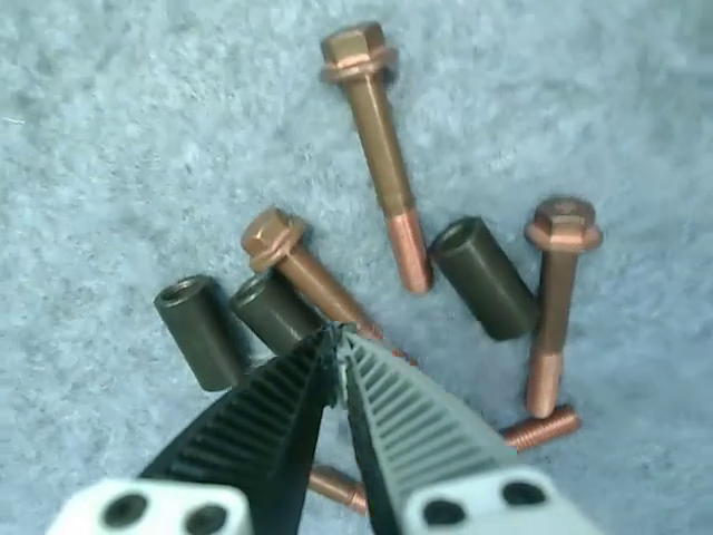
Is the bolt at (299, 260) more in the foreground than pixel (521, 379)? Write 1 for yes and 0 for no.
1
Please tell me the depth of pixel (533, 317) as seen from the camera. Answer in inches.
Depth: 5.8 in.
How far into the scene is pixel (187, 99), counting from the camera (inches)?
Close to 5.5 in.
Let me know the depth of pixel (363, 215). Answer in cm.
It's about 15.0 cm away.
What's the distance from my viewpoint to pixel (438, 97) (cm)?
Looks like 13.5 cm.
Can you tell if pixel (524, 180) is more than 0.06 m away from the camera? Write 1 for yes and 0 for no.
1
